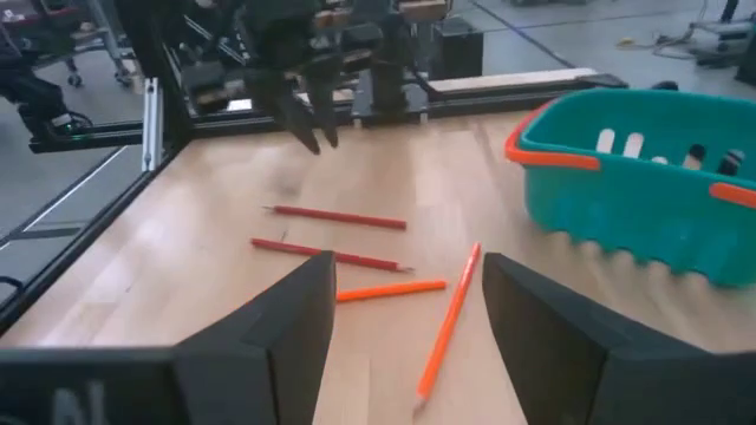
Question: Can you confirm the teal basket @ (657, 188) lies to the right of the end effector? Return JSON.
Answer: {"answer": true}

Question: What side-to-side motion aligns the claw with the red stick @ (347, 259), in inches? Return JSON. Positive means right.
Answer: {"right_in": -1.6}

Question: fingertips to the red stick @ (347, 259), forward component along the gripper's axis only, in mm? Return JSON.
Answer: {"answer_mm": 233}

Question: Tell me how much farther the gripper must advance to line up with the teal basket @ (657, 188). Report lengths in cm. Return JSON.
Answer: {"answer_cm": 16.6}

